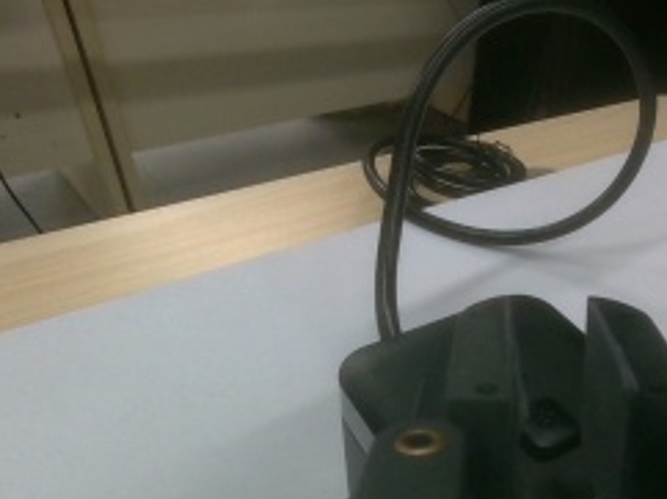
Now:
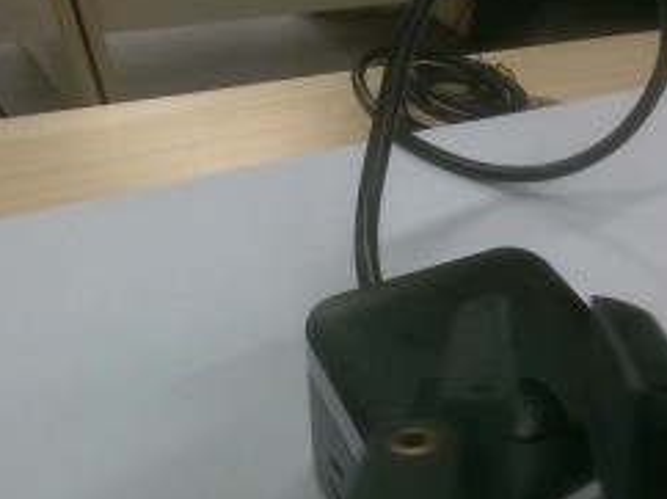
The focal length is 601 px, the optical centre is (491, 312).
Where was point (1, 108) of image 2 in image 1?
[38, 227]
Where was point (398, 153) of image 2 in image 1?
[409, 227]
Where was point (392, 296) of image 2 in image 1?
[412, 344]
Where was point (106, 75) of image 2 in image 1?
[133, 189]
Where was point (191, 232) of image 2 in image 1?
[226, 313]
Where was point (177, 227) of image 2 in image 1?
[213, 310]
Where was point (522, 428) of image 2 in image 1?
[538, 449]
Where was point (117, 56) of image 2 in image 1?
[144, 171]
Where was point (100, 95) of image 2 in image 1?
[128, 206]
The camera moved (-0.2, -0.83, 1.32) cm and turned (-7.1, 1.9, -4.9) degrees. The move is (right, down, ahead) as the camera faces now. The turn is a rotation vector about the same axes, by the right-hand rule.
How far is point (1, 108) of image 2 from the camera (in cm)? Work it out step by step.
Match in image 1: (38, 227)
Lens distortion: small
Without the rotation = (38, 227) rotated by (7.1, -1.9, 4.9) degrees = (4, 104)
Parallax in y = 104 − 108 = -4 px, too small to triangulate
Estimated depth ≈ 124.5 cm
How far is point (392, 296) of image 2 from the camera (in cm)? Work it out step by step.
Match in image 1: (412, 344)
Lens distortion: small
Without the rotation = (412, 344) rotated by (7.1, -1.9, 4.9) degrees = (392, 262)
Parallax in y = 262 − 296 = -34 px
Pixels from centre = 262 − 312 = -50 px
Depth = (focal length × move down − pixels from centre × move ahead) / parallax = (601 × (-0.83) − (-50) × 1.32) / (-34) = (-498.83 − (-66)) / (-34) = -432.83 / (-34) = 12.7 cm
